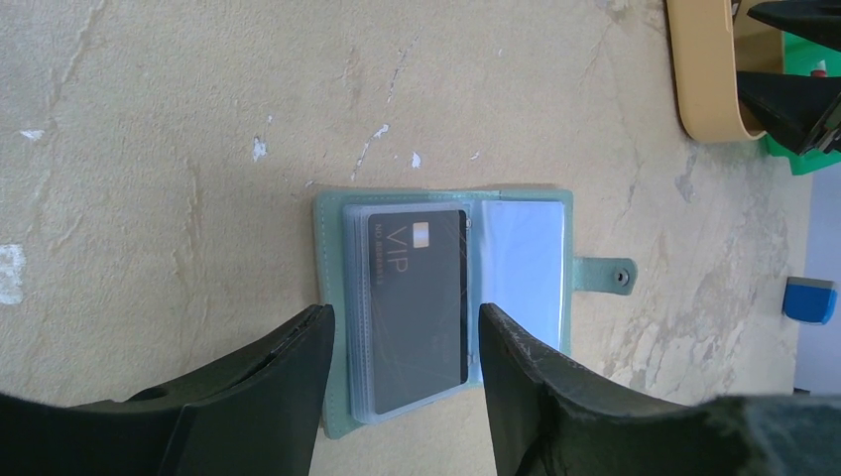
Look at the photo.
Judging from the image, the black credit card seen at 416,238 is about 0.08 m long.
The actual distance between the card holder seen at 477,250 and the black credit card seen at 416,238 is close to 0.04 m.
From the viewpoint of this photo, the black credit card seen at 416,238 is 0.19 m away.
